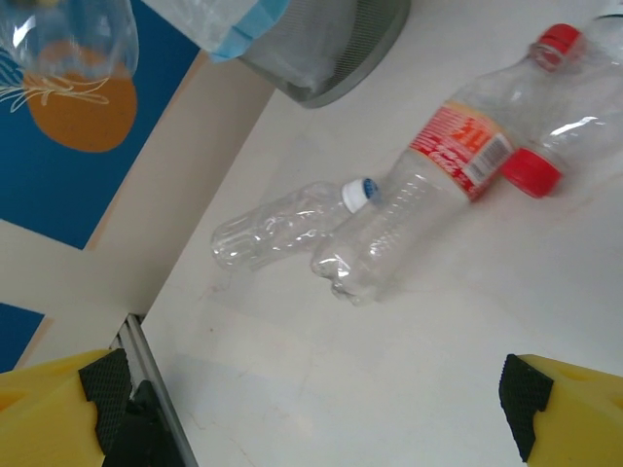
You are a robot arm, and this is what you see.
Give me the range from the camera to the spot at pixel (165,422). about 44.7 cm
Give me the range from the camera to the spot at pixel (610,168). about 22.8 cm
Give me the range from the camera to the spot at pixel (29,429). about 6.3 cm
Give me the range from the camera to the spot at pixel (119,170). about 65.5 cm
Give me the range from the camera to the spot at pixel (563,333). about 20.8 cm
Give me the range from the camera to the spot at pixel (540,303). about 22.2 cm
